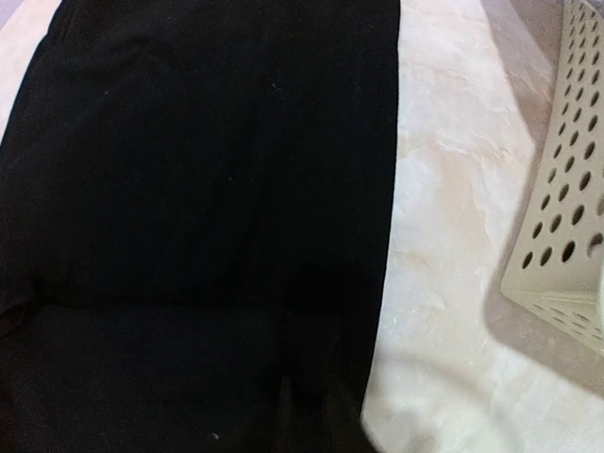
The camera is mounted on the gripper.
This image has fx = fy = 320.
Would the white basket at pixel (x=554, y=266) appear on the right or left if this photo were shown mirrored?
Left
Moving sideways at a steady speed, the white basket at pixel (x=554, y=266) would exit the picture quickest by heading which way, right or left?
Right
